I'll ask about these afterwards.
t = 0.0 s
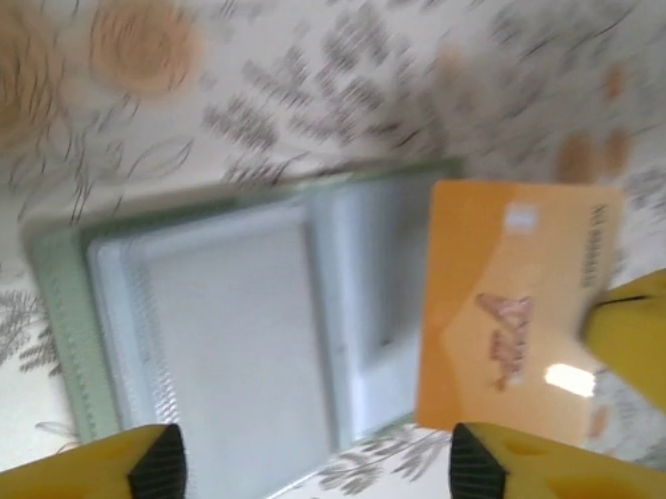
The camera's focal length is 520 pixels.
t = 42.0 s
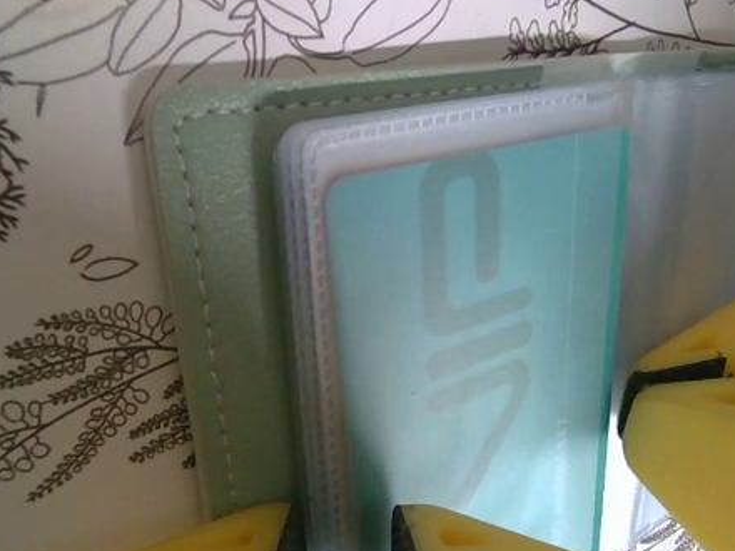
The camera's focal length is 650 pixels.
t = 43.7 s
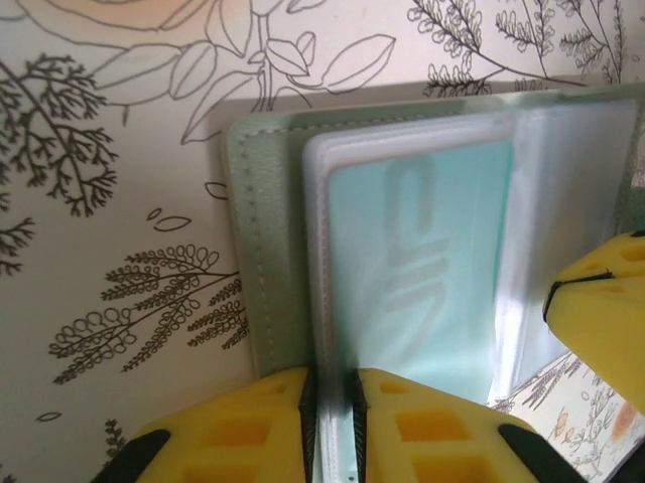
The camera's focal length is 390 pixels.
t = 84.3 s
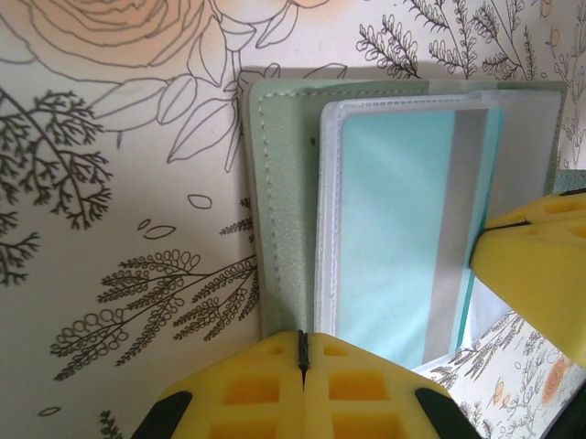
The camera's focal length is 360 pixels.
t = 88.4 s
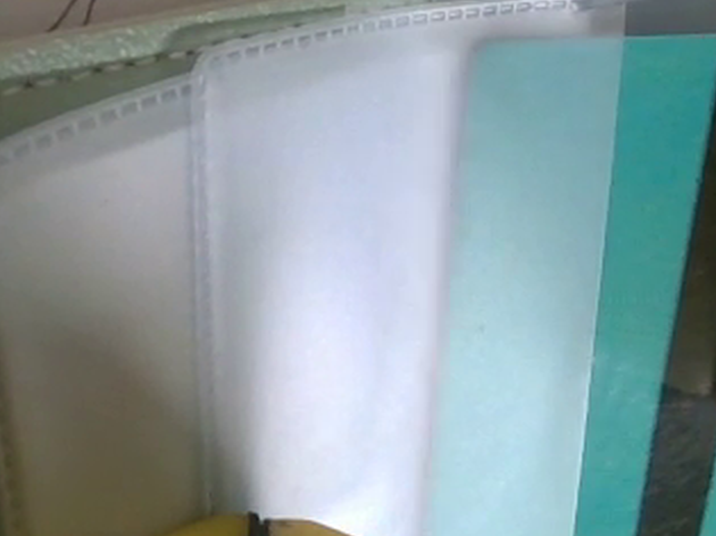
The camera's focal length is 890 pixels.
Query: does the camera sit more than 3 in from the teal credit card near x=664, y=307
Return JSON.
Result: {"value": true}
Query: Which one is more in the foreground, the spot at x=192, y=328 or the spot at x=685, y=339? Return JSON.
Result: {"value": "spot at x=192, y=328"}
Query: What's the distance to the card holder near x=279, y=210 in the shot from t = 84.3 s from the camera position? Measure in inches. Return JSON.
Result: {"value_in": 3.3}
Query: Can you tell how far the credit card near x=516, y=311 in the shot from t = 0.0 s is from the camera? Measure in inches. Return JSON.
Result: {"value_in": 6.4}
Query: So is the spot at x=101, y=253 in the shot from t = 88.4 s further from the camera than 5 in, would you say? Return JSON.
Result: {"value": false}
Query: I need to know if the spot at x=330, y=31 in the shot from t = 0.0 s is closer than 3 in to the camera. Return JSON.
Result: {"value": false}
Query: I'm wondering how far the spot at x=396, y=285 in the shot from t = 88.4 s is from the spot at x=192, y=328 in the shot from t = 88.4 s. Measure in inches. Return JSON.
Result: {"value_in": 1.0}
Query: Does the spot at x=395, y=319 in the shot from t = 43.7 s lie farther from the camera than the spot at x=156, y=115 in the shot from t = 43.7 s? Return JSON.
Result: {"value": true}
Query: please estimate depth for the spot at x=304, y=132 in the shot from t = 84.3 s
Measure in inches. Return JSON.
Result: {"value_in": 3.2}
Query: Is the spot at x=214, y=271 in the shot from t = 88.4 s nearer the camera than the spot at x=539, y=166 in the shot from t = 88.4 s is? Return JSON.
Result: {"value": true}
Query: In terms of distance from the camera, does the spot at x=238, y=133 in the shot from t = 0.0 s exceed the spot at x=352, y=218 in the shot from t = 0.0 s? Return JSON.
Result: {"value": false}
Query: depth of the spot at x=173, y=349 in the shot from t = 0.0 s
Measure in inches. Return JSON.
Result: {"value_in": 6.0}
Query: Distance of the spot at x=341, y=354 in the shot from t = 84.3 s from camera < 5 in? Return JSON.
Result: {"value": true}
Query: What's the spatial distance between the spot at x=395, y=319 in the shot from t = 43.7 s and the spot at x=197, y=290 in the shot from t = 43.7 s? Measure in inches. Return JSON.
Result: {"value_in": 1.9}
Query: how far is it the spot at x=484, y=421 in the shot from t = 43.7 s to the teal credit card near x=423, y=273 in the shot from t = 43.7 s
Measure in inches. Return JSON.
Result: {"value_in": 1.6}
